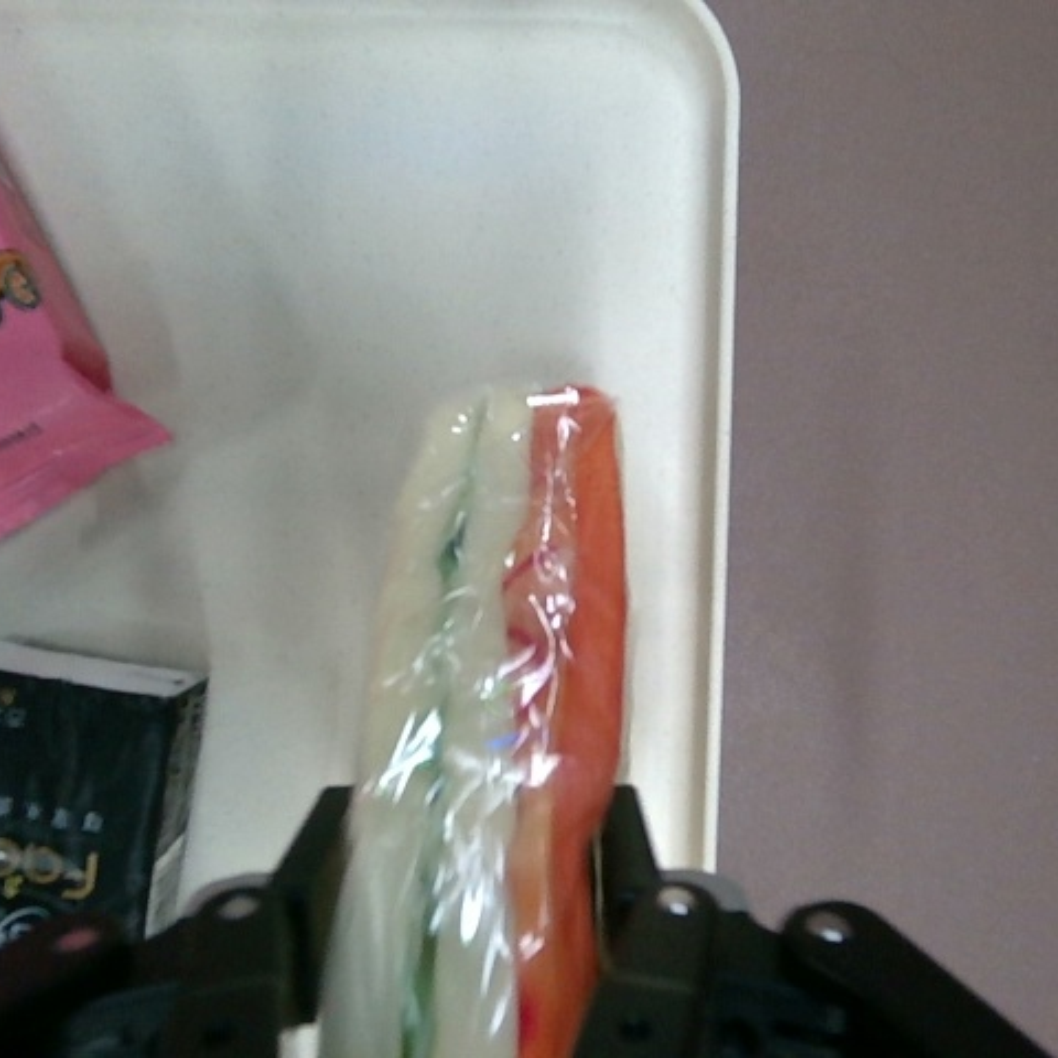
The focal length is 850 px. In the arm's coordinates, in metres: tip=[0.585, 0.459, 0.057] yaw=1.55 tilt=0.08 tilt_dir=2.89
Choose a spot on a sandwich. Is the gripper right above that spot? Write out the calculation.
Sandwich: pixel (497, 708)
Spot straight below the gripper: (485, 821)
Gap right in the picture ≈ 0.004 m
Gap up in the picture ≈ 0.023 m
Picture right, in the arm's axes = (cos(yaw), sin(yaw)) = (cos(1.55), sin(1.55)) = (0.021, 1.000)
Picture up, in the arm's axes = (-sin(yaw), cos(yaw)) = (-1.000, 0.021)
Move = gap right × picture right + gap up × picture up = 0.004 × (0.021, 1.000) + 0.023 × (-1.000, 0.021) = (-0.023, 0.004) m
New position = tip + move = (0.585, 0.459) + (-0.023, 0.004) = (0.562, 0.463) m
Distance to move = √((-0.023)² + 0.004²) = 0.023 m
Lined up (within 0.02 m)? 0.023 ≥ 0.02, so no
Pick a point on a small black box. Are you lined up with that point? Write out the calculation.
Small black box: pixel (42, 807)
Spot straight below the gripper: (485, 821)
Gap right in the picture ≈ -0.099 m
Gap up in the picture ≈ -0.007 m
Picture right, in the arm's axes = (cos(yaw), sin(yaw)) = (cos(1.55), sin(1.55)) = (0.021, 1.000)
Picture up, in the arm's axes = (-sin(yaw), cos(yaw)) = (-1.000, 0.021)
Move = gap right × picture right + gap up × picture up = -0.099 × (0.021, 1.000) + (-0.007) × (-1.000, 0.021) = (0.005, -0.099) m
New position = tip + move = (0.585, 0.459) + (0.005, -0.099) = (0.590, 0.360) m
Distance to move = √(0.005² + (-0.099)²) = 0.099 m
Lined up (within 0.02 m)? 0.099 ≥ 0.02, so no
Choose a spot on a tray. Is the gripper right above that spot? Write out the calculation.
Tray: pixel (373, 241)
Spot straight below the gripper: (485, 821)
Gap right in the picture ≈ -0.028 m
Gap up in the picture ≈ 0.123 m
Picture right, in the arm's axes = (cos(yaw), sin(yaw)) = (cos(1.55), sin(1.55)) = (0.021, 1.000)
Picture up, in the arm's axes = (-sin(yaw), cos(yaw)) = (-1.000, 0.021)
Move = gap right × picture right + gap up × picture up = -0.028 × (0.021, 1.000) + 0.123 × (-1.000, 0.021) = (-0.124, -0.025) m
New position = tip + move = (0.585, 0.459) + (-0.124, -0.025) = (0.461, 0.434) m
Distance to move = √((-0.124)² + (-0.025)²) = 0.126 m
Lined up (within 0.02 m)? 0.126 ≥ 0.02, so no
